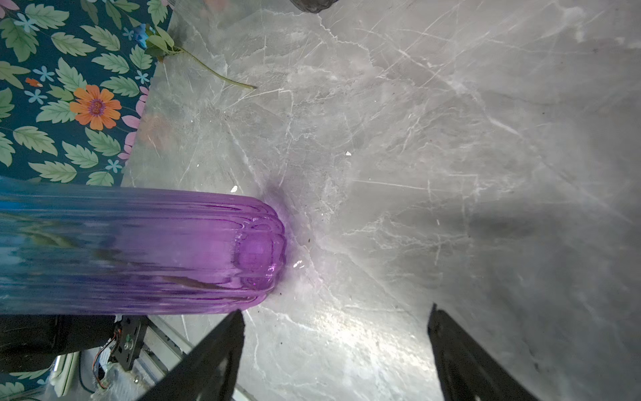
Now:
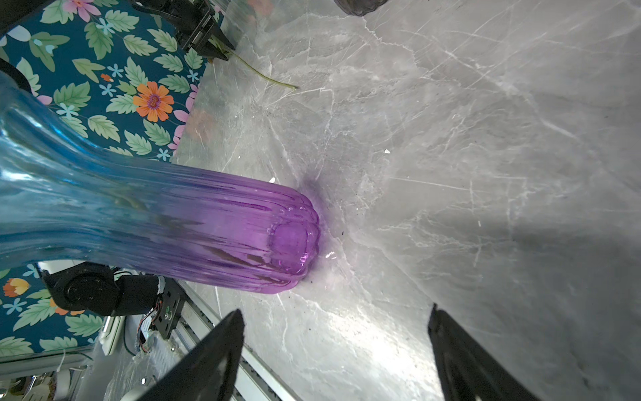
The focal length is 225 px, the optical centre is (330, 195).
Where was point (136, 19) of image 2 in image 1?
[66, 14]
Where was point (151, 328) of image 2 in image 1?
[111, 360]
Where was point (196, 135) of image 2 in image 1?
[149, 142]
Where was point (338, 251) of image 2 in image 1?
[305, 260]
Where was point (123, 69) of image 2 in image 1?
[54, 72]
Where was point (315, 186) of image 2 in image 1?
[279, 193]
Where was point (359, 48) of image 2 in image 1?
[315, 47]
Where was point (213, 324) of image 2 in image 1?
[180, 348]
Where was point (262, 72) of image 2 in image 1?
[218, 71]
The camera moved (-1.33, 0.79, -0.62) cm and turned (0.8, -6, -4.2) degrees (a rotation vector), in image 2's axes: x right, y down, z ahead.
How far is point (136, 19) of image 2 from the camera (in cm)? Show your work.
In image 1: (66, 14)
Lens distortion: small, but non-square pixels can throw off triangulation
Estimated depth ≈ 60.3 cm
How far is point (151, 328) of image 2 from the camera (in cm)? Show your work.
In image 1: (111, 360)
Lens distortion: small, but non-square pixels can throw off triangulation
Estimated depth ≈ 41.4 cm
